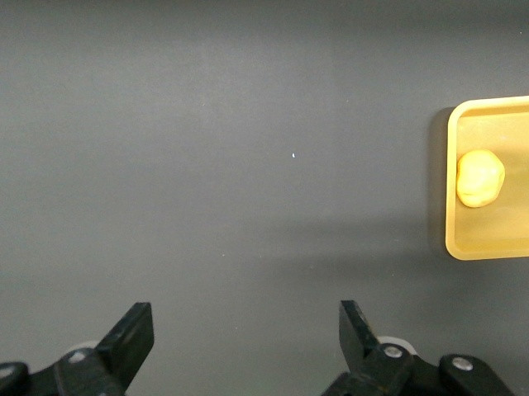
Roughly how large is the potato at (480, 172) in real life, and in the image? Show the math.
Actual span ≈ 9.1 cm
Edges: (480, 149), (480, 206)
Apparent span = 206 - 149 = 57 px
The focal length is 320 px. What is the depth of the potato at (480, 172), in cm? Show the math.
Depth = focal length × actual span / apparent span = 320 × 9.1 / 57 = 51.1 cm
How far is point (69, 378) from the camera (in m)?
0.09
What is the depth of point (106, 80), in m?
0.53
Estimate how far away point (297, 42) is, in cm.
51.2
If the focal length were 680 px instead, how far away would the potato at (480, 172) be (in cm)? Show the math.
Depth = focal length × actual span / apparent span = 680 × 9.1 / 57 = 108.6 cm
